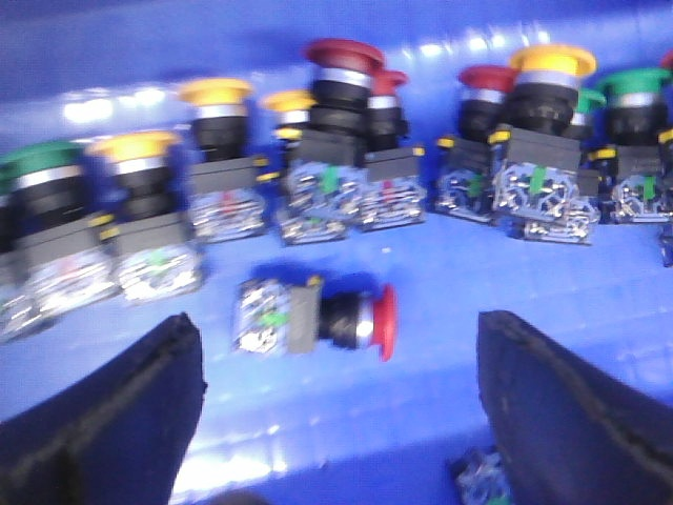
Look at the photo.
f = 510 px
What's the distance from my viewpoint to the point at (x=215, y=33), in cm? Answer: Roughly 27.8 cm from the viewpoint.
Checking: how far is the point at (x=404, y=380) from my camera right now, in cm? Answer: Estimated at 27.3 cm.
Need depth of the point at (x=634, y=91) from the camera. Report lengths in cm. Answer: Close to 25.8 cm.
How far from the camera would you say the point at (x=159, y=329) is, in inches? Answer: About 4.0 in from the camera.
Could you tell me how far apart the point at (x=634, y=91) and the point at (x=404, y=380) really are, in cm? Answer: Close to 18.6 cm.
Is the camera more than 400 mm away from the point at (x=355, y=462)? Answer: Nope.
